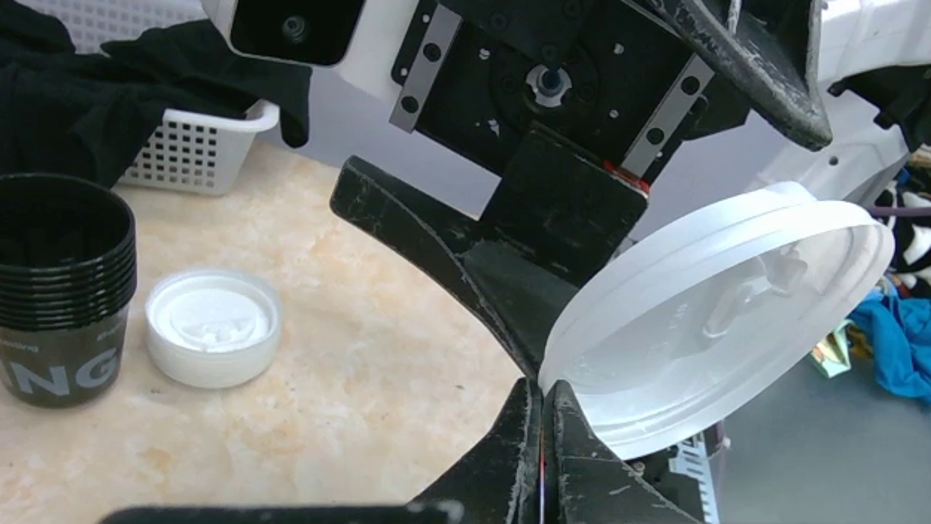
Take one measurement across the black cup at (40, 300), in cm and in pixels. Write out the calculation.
Actual size: about 14.7 cm
Endpoints: (32, 175), (47, 407)
Size in the image = sqrt((47 - 32)^2 + (407 - 175)^2) = 232 px
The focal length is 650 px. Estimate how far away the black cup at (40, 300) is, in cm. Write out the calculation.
Depth = focal length * actual size / size in the image = 650 * 14.7 / 232 = 41.2 cm
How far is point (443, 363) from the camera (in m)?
0.589
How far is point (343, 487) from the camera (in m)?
0.464
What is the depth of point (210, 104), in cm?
57.1
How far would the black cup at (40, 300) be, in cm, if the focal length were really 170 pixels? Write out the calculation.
Depth = focal length * actual size / size in the image = 170 * 14.7 / 232 = 10.8 cm
